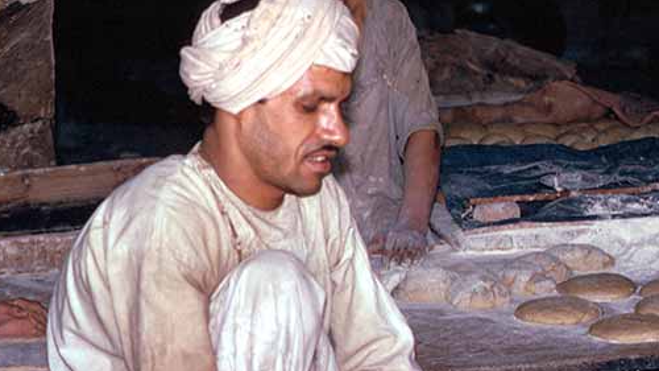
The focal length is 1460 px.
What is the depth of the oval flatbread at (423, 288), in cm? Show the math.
Opposite edges: (394, 289), (451, 290)
Physical span: about 17.5 cm
Apparent span = sqrt((451 - 394)^2 + (290 - 289)^2) = 57 px
Distance = focal length * physical span / apparent span = 1460 * 17.5 / 57 = 448.2 cm
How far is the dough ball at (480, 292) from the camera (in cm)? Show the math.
Opposite edges: (450, 297), (510, 297)
Physical span: about 17.9 cm
Apparent span = 510 - 450 = 60 px
Distance = focal length * physical span / apparent span = 1460 * 17.9 / 60 = 435.6 cm
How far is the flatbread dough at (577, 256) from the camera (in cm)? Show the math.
Opposite edges: (551, 255), (612, 255)
Physical span: about 19.5 cm
Apparent span = 612 - 551 = 61 px
Distance = focal length * physical span / apparent span = 1460 * 19.5 / 61 = 466.7 cm
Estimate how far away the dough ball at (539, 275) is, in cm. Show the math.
Opposite edges: (502, 280), (569, 270)
Physical span: about 21.1 cm
Apparent span = sqrt((569 - 502)^2 + (280 - 270)^2) = 68 px
Distance = focal length * physical span / apparent span = 1460 * 21.1 / 68 = 453.0 cm
